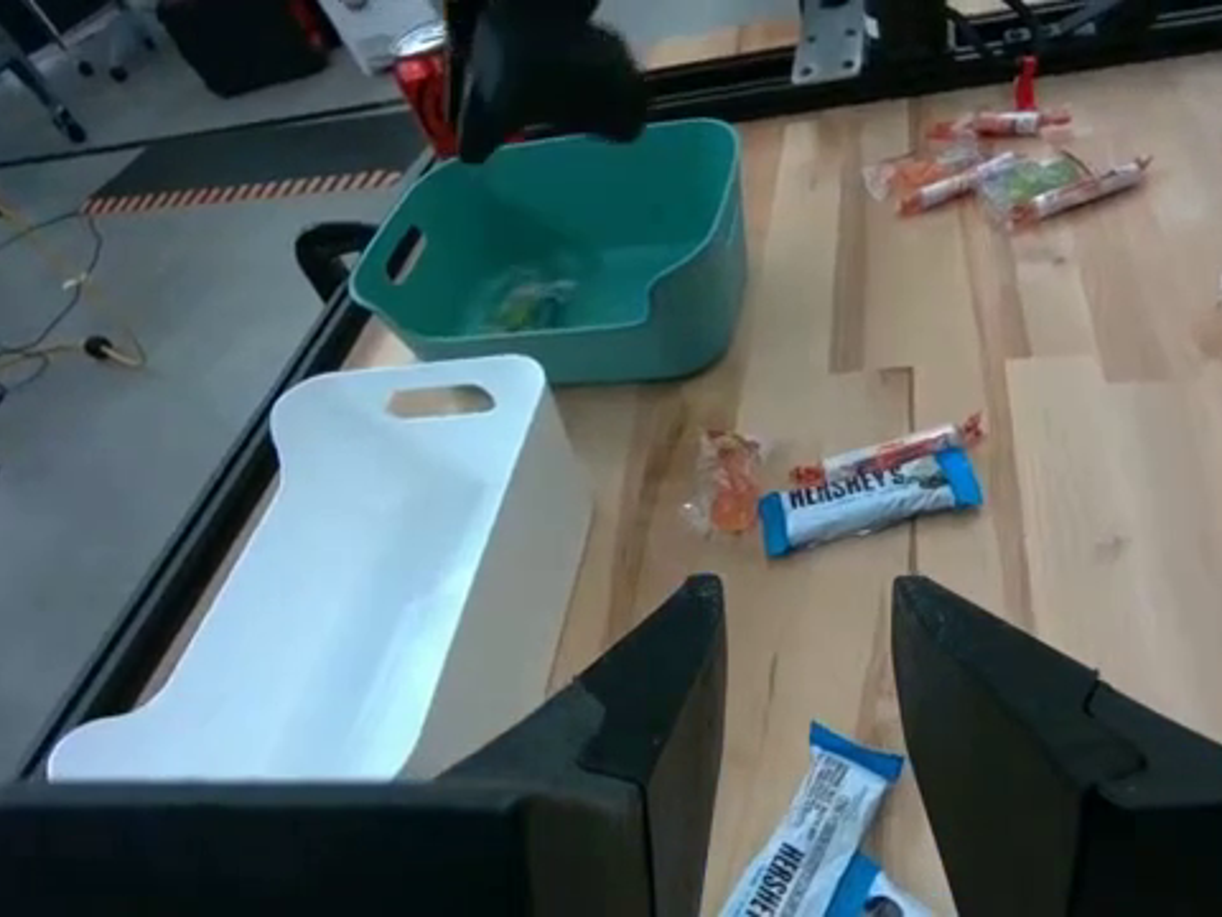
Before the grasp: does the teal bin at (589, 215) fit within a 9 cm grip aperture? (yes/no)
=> no
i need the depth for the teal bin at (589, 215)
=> The camera is 516 mm from the teal bin at (589, 215).
